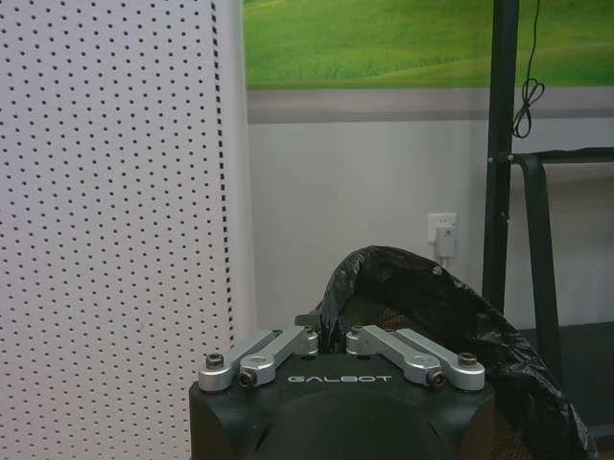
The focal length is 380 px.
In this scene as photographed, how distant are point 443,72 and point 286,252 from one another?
2.129 ft

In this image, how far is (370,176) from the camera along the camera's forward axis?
1.037 meters

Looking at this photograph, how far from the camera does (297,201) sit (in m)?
1.029

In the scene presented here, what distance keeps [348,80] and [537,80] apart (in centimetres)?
53.4

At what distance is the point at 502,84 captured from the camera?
0.896 m

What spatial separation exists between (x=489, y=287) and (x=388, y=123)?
1.667ft

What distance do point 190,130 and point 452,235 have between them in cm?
80.2

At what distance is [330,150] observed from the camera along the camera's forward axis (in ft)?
3.334

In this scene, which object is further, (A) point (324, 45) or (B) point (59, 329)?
(A) point (324, 45)

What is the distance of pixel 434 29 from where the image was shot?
39.10 inches

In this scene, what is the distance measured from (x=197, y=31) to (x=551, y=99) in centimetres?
102.0

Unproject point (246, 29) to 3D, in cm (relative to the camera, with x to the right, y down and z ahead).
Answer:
(-15.7, -51.8, 93.3)

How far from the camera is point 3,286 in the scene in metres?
0.479

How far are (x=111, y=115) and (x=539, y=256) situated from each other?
83.2 centimetres

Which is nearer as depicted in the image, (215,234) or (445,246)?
(215,234)

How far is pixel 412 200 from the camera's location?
1059 mm

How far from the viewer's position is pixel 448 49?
1005 mm

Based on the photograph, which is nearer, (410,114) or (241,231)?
(241,231)

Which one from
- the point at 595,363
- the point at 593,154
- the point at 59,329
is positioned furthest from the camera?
the point at 595,363

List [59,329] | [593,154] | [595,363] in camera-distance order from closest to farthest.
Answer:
[59,329] < [593,154] < [595,363]

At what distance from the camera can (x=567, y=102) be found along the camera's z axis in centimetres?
106.0

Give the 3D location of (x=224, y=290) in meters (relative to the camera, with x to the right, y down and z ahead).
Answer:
(-0.114, 0.073, 0.512)

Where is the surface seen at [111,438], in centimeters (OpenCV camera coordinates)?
(-27.6, 28.2, 52.3)
